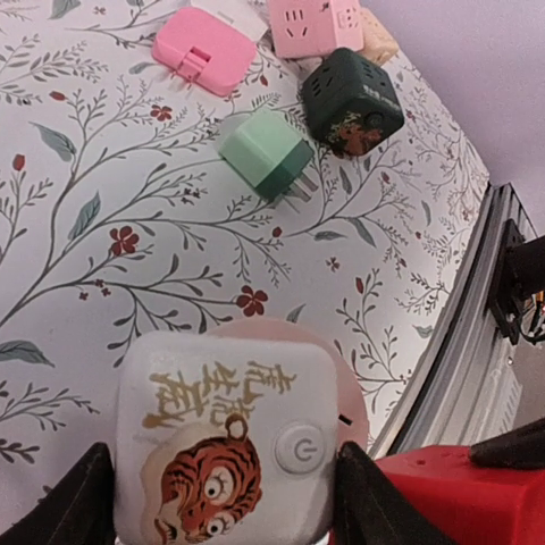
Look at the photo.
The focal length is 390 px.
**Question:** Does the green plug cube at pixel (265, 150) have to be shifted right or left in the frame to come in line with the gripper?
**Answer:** Left.

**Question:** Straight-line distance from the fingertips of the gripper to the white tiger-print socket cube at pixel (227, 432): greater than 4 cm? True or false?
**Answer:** False.

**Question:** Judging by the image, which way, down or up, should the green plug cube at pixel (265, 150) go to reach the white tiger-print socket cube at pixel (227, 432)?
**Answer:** Down.

